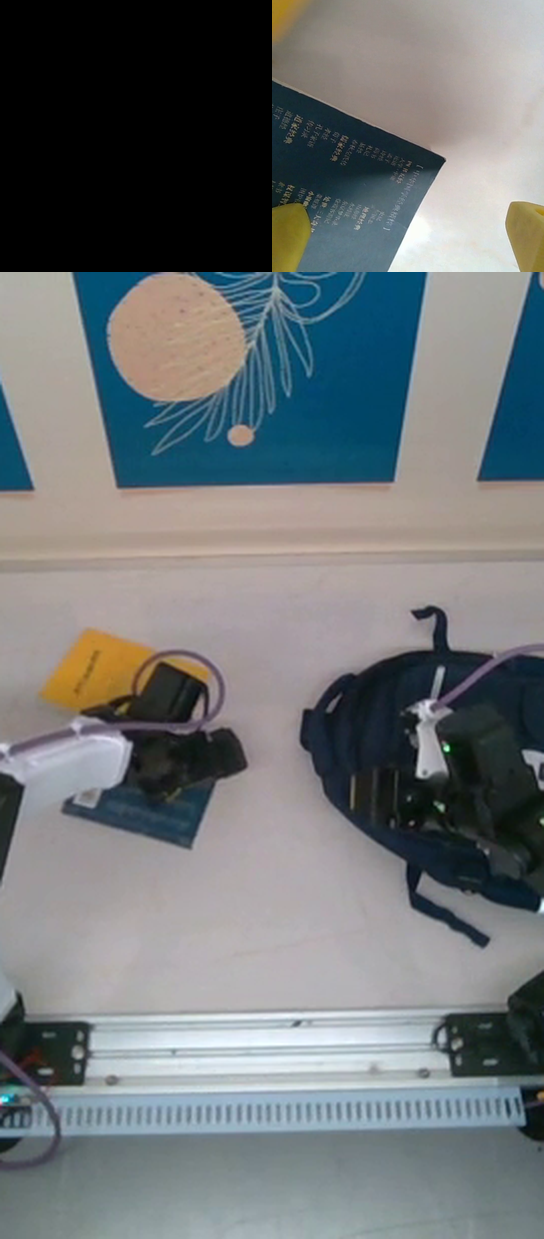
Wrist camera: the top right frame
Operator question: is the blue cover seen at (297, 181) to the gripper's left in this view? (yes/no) yes
